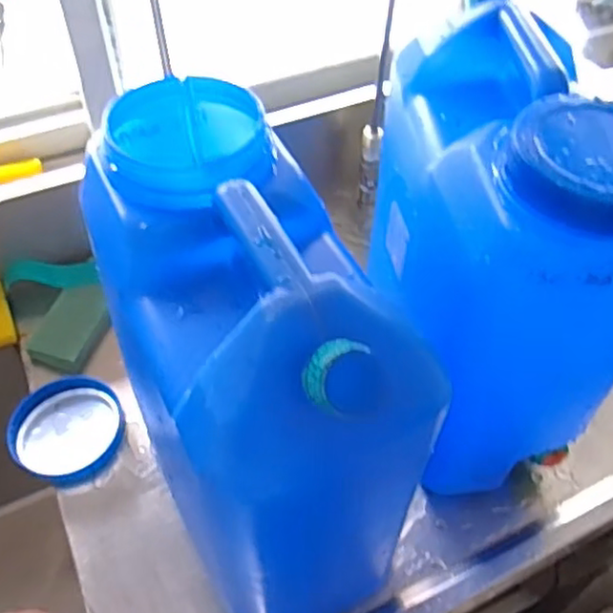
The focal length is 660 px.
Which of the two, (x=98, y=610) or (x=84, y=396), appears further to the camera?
(x=84, y=396)

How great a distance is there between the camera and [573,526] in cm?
70.7

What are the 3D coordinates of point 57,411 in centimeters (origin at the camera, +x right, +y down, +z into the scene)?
(-28.9, 12.1, 77.3)

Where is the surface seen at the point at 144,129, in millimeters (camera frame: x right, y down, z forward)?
(-133, -146, 542)

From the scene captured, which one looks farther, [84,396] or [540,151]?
[84,396]

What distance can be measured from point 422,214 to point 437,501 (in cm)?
34.8

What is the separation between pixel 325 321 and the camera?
35.7 cm

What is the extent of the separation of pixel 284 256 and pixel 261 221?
0.103 ft

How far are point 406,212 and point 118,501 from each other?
17.17 inches

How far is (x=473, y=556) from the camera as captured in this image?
0.68m

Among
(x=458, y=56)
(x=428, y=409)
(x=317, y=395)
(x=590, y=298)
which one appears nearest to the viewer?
(x=317, y=395)

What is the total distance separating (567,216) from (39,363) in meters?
0.65

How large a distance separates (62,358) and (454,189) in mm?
533

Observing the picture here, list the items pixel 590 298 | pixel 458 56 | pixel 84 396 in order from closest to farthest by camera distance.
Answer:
pixel 590 298, pixel 458 56, pixel 84 396

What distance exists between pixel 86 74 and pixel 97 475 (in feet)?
1.51

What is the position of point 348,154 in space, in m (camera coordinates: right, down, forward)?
(0.063, -0.232, 1.005)

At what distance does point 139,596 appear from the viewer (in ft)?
2.14

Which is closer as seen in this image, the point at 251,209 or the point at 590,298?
the point at 251,209

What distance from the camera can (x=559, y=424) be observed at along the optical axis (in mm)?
604

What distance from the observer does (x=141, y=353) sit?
462 mm

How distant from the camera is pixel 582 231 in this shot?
418 mm

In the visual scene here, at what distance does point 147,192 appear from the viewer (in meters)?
0.45

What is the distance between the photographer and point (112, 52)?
784mm
